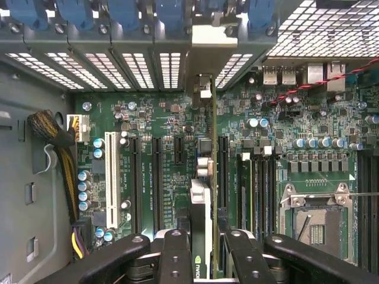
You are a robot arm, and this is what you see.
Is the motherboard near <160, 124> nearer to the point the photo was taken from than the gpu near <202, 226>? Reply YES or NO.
NO
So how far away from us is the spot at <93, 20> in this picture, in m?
0.11 metres
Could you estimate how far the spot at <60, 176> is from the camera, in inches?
8 inches
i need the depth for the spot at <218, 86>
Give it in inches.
8 inches
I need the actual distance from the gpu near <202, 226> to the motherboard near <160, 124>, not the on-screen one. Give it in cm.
12 centimetres
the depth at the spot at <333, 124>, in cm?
23 centimetres
